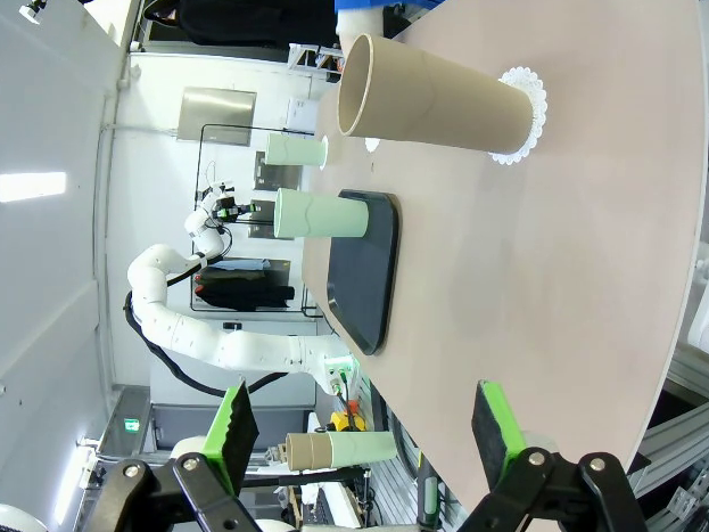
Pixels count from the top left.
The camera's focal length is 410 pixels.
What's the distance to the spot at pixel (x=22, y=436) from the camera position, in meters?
2.048

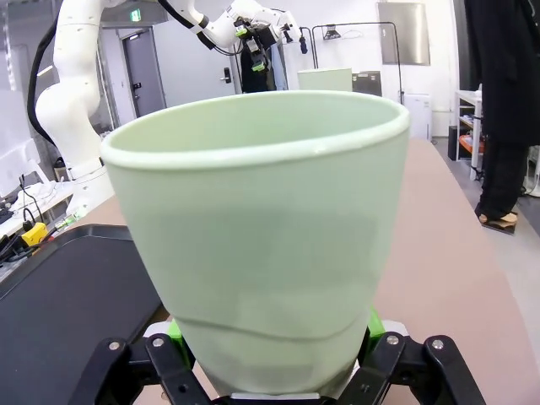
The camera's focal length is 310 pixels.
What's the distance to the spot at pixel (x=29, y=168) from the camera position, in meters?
0.886

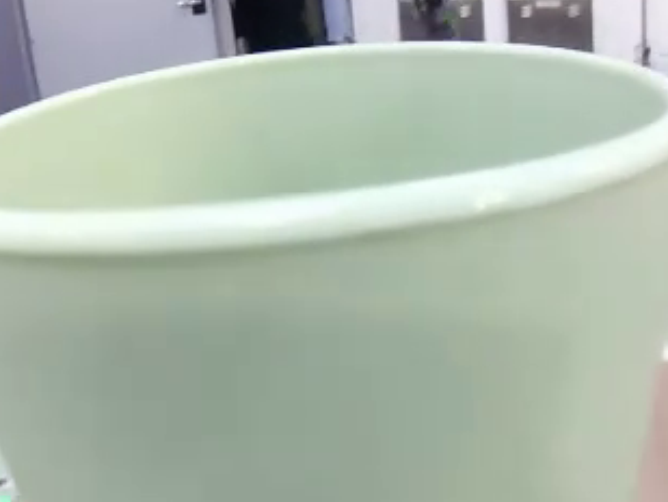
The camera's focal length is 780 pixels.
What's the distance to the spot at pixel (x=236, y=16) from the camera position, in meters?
3.870

